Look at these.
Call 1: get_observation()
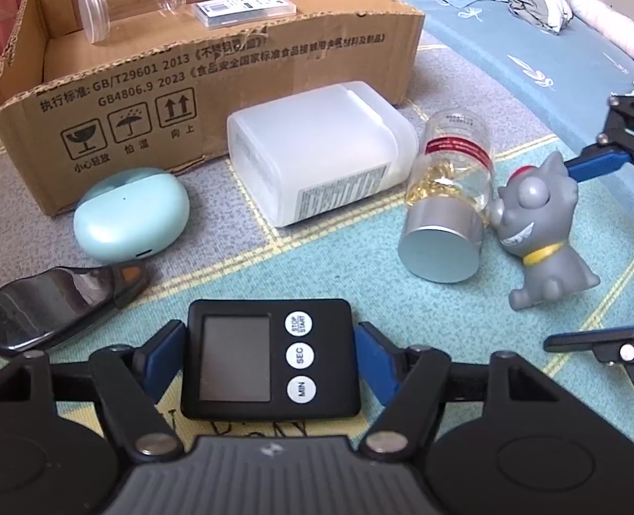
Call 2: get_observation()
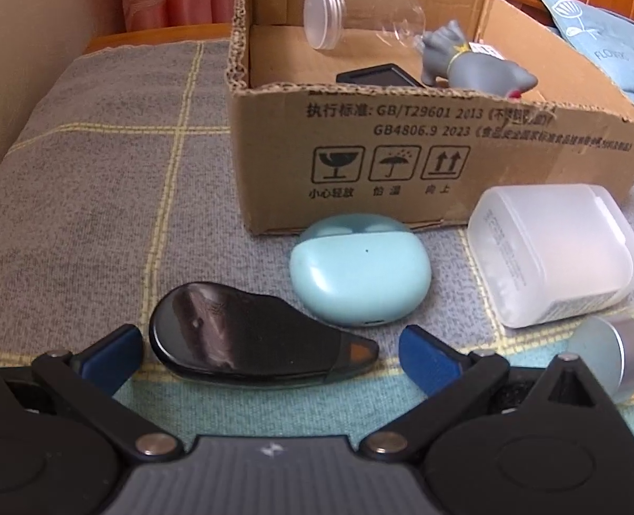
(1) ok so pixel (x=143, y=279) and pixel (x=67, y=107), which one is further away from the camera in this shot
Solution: pixel (x=67, y=107)
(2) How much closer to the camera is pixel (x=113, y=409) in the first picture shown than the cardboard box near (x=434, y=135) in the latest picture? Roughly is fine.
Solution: 78 millimeters
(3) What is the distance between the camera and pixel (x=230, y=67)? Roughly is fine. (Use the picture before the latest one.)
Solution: 171 millimeters
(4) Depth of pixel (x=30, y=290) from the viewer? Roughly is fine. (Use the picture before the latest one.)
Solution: 144 millimeters
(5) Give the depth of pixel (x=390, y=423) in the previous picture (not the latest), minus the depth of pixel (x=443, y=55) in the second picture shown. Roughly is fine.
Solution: -151 millimeters
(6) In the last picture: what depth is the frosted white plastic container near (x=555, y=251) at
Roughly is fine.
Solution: 145 millimeters
